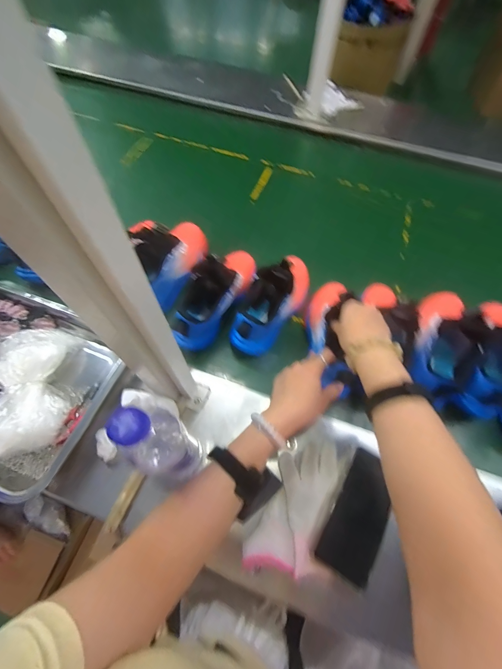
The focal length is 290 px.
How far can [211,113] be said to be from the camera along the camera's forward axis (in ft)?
2.887

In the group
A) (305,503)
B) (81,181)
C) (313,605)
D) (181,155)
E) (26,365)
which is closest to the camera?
(81,181)

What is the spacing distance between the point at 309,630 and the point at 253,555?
0.237 metres

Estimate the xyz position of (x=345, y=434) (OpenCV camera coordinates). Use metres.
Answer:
(0.141, 0.150, 0.431)

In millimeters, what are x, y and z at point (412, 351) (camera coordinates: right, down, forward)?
(260, 28, 464)

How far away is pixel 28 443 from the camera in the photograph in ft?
1.277

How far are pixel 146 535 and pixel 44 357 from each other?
291 mm

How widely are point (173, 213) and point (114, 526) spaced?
2.688 ft

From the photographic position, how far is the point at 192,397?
45.3cm

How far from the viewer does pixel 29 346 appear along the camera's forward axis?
17.47 inches

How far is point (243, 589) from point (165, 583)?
0.198 metres

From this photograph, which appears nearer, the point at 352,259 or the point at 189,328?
the point at 189,328

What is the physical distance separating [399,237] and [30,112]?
73.9 centimetres

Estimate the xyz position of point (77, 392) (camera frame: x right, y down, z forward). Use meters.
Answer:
(-0.274, 0.092, 0.456)

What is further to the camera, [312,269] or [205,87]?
[205,87]

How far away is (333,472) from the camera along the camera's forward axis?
404 millimetres

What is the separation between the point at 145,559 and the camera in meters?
0.295

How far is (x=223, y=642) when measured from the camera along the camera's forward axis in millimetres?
369

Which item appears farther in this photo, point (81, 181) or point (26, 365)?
point (26, 365)

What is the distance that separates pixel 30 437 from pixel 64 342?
0.149 meters

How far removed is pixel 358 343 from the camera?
13.93 inches

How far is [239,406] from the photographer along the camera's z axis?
46.9cm

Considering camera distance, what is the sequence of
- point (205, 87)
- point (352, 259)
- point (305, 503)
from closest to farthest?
point (305, 503) → point (352, 259) → point (205, 87)
